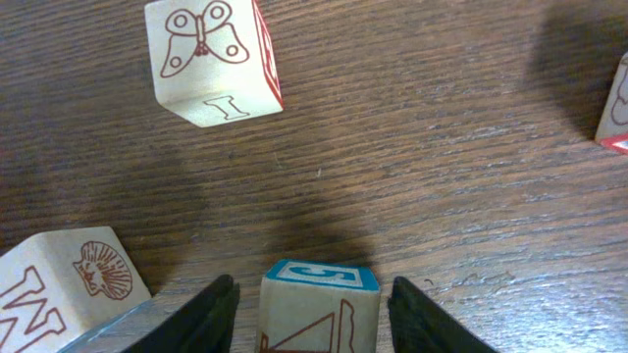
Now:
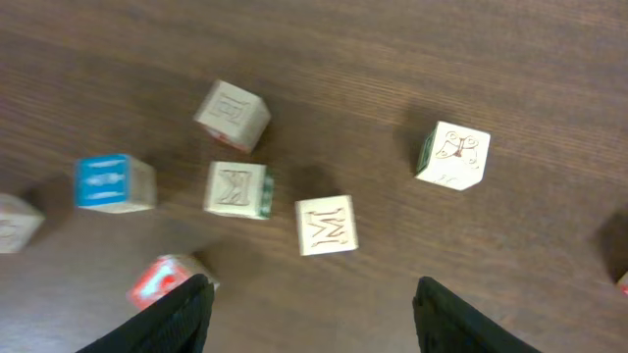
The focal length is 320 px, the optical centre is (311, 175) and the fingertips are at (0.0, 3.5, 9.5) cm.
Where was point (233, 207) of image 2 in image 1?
out of view
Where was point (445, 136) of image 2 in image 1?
[166, 28]
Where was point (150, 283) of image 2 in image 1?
out of view
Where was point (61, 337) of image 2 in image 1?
out of view
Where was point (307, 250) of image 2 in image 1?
out of view
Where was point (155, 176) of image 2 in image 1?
out of view
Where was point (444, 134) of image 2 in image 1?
[161, 25]
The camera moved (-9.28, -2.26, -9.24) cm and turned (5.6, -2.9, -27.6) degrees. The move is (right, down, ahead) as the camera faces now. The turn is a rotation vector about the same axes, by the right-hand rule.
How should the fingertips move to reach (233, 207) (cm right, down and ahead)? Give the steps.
Match in image 1: out of view, so can't triangulate
Estimated depth: about 18.3 cm
Right of the camera = (x - centre x) * depth / focal length = (233 - 311) * 18.3 / 320 = -4.5 cm
Down from the camera = (y - centre y) * depth / focal length = (207 - 175) * 18.3 / 320 = 1.8 cm
From the fingertips = (right, down, depth) - fingertips = (-4.5, 1.8, 18.3) - (0.0, 3.5, 9.5) = (-4.5, -1.7, 8.8) cm
If I closed now, would that point be between the fingertips? no
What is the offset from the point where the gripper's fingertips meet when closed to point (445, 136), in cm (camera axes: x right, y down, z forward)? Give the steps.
Match in image 1: (166, 28)
Lens distortion: small
Corrected for the turn = (166, 28) rotated by (-5.6, 2.9, 27.6) degrees = (262, 22)
Disparity in x = 262 - 445 = -183 px
Pixels from centre = 262 - 311 = -49 px
Depth = (focal length * move right - pixels from centre * move ahead) / disparity = (320 * (-9.28) - (-49) * (-9.24)) / (-183) = (-2969.6 - 452.76) / (-183) = -3422.36 / (-183) = 18.7 cm
Right of the camera = (x - centre x) * depth / focal length = (445 - 311) * 18.7 / 320 = 7.8 cm
Down from the camera = (y - centre y) * depth / focal length = (136 - 175) * 18.7 / 320 = -2.3 cm
From the fingertips = (right, down, depth) - fingertips = (7.8, -2.3, 18.7) - (0.0, 3.5, 9.5) = (7.8, -5.8, 9.2) cm
If I closed now, would that point be between the fingertips? no
